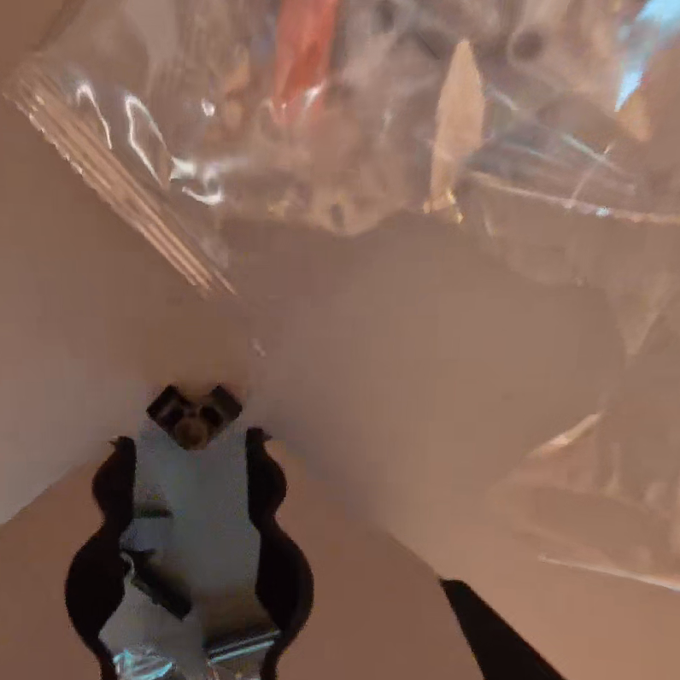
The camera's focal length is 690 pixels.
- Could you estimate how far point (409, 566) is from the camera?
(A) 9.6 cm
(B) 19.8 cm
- (A) 9.6 cm
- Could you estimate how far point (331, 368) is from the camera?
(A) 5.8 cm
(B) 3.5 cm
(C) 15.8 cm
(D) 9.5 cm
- (C) 15.8 cm
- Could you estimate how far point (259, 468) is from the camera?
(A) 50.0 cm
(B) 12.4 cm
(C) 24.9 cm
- (B) 12.4 cm
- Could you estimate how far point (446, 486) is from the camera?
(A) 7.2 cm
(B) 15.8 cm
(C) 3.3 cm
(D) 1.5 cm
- (B) 15.8 cm
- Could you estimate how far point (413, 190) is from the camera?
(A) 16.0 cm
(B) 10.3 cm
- (A) 16.0 cm
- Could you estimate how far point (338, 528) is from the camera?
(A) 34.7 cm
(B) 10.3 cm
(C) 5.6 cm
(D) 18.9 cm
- (B) 10.3 cm
